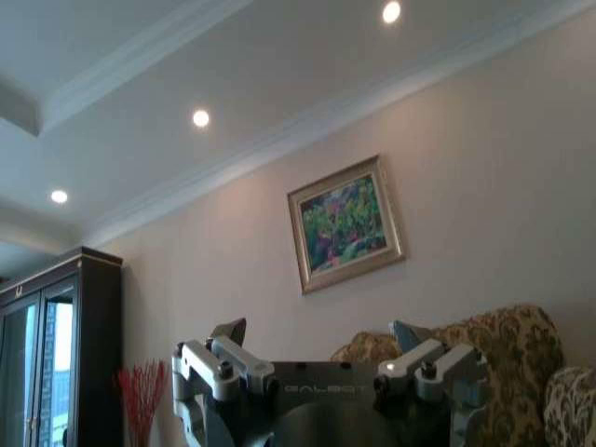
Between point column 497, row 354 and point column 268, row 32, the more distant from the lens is point column 268, row 32.
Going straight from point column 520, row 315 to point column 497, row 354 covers 0.7 feet.
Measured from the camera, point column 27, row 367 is 8.5 feet away.
